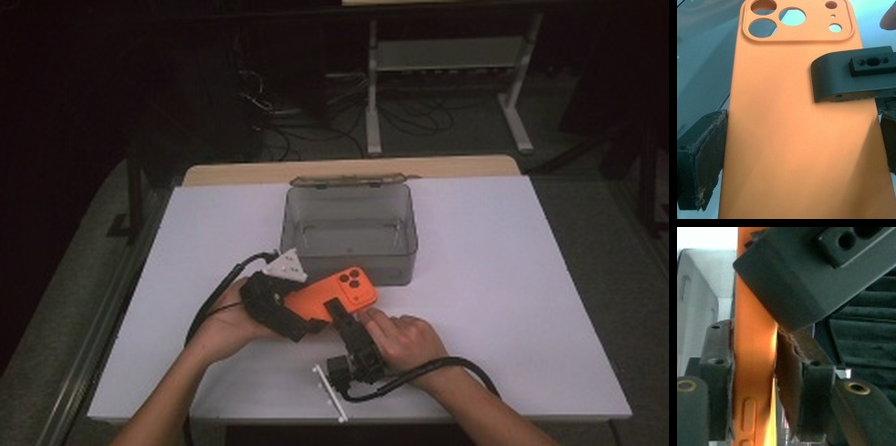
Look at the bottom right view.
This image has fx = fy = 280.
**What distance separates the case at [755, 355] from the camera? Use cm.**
Its depth is about 8.0 cm.

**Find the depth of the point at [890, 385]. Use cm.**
209.1 cm.

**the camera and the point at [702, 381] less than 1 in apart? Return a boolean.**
False

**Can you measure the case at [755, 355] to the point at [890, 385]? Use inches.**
Somewhere around 84.8 in.

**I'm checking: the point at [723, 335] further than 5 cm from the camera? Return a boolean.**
True

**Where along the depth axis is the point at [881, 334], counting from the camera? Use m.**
Approximately 2.109 m.

